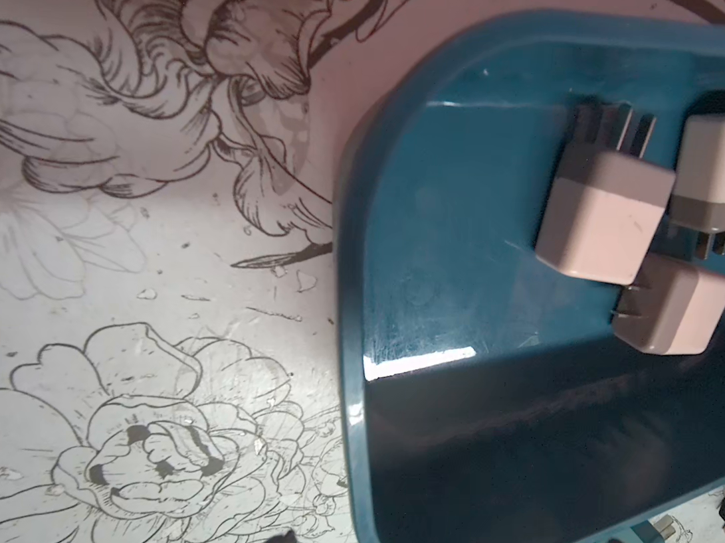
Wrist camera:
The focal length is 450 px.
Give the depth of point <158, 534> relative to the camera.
Approximately 18.4 cm
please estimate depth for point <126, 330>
Approximately 15.8 cm
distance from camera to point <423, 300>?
Approximately 17.9 cm
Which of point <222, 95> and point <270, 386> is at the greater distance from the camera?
Point <270, 386>
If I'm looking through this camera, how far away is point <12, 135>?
Approximately 13.8 cm
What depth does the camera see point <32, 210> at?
Approximately 14.4 cm
